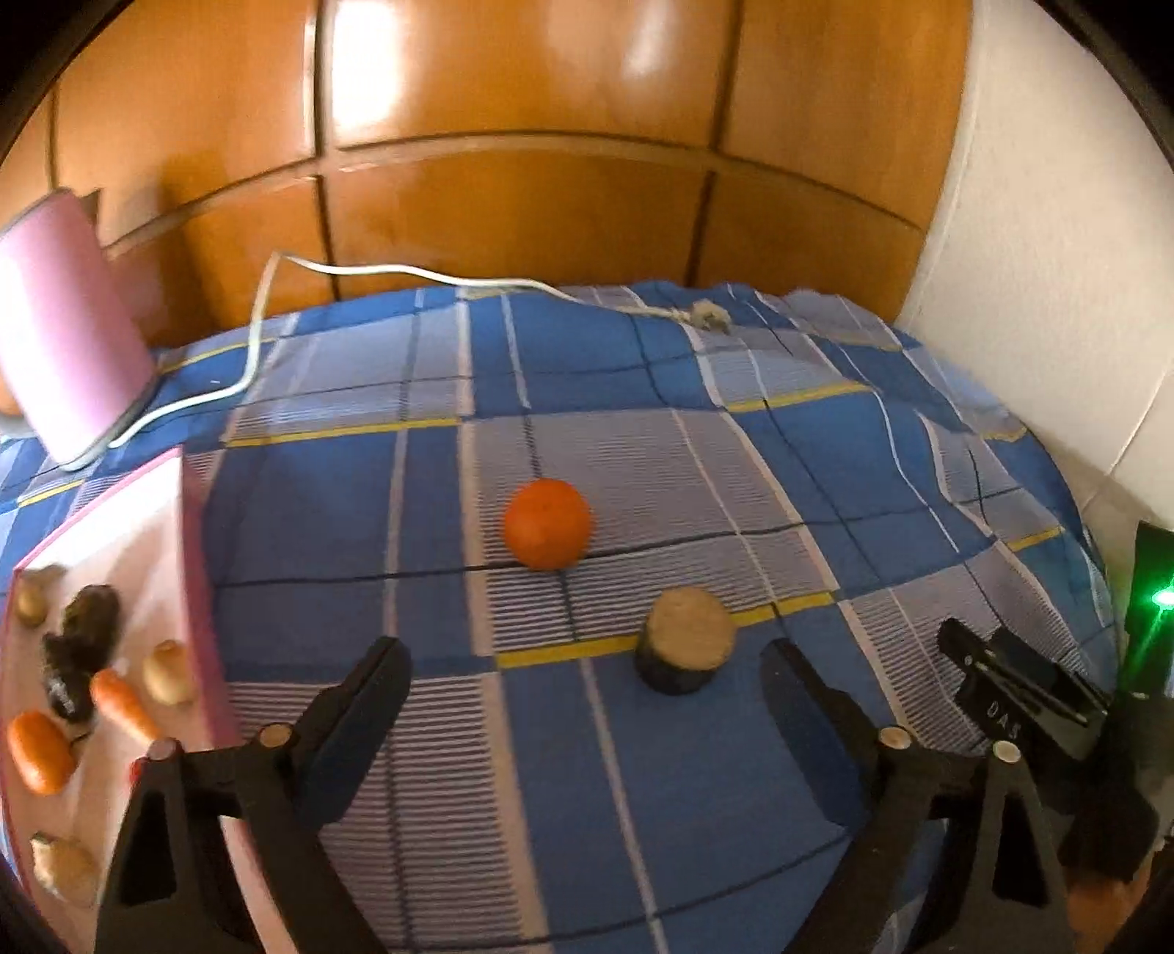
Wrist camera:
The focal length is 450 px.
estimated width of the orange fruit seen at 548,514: 3.7cm
